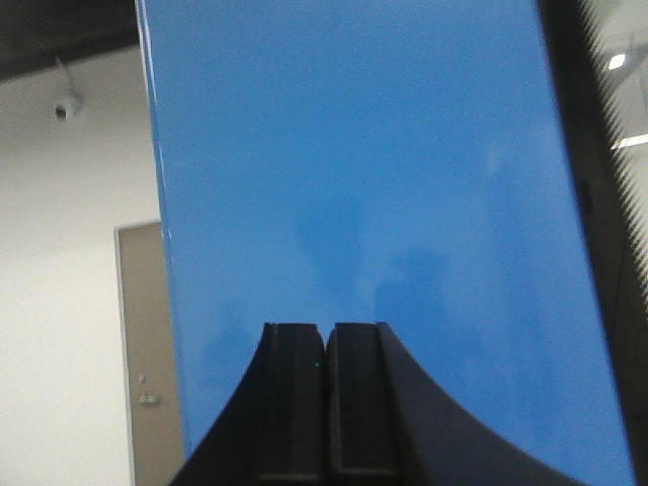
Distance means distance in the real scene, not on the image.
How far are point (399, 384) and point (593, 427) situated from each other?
22.1cm

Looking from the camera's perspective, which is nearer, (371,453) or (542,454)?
(371,453)

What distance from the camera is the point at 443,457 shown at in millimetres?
64

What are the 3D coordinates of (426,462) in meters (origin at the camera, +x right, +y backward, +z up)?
(0.013, -0.062, -0.029)

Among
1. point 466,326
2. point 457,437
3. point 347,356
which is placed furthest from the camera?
point 466,326

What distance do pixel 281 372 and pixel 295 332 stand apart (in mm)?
13

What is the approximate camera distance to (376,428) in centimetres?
7.7

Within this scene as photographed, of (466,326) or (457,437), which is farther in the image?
(466,326)

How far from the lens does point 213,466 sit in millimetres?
68

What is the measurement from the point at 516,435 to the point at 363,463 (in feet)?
0.703

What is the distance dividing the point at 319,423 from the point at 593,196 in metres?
0.241

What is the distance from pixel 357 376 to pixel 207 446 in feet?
0.093

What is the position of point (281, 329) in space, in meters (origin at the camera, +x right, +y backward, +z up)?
(-0.008, -0.104, -0.021)

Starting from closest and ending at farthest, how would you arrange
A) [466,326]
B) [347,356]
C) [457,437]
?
1. [457,437]
2. [347,356]
3. [466,326]

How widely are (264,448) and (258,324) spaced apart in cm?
18.5

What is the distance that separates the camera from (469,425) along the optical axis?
73 millimetres

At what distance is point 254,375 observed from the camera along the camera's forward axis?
9.0 cm

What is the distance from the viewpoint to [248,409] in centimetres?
8.1

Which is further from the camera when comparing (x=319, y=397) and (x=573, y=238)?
(x=573, y=238)

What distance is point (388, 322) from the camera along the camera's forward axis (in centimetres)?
24.8

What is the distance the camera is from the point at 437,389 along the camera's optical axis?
0.085m

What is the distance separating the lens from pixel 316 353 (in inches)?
3.73

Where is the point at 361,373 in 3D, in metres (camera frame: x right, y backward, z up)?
(0.007, -0.090, -0.026)
